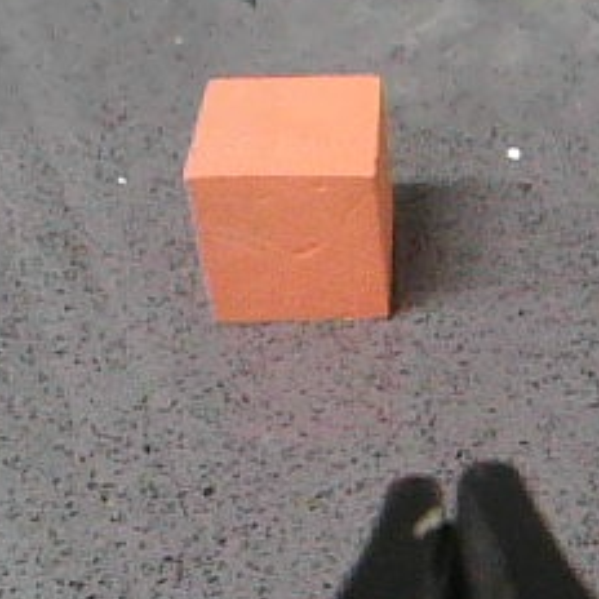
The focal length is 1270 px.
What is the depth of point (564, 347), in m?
0.413
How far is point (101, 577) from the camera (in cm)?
34.8
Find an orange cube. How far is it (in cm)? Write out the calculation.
Pixel: (287, 179)
Edge pixels: (285, 79), (291, 319)
Apparent size = sqrt((291 - 285)**2 + (319 - 79)**2) = 240 px
Actual size ~ 8.1 cm
Depth = focal length * actual size / apparent size = 1270 * 8.1 / 240 = 42.9 cm
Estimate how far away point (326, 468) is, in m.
0.376
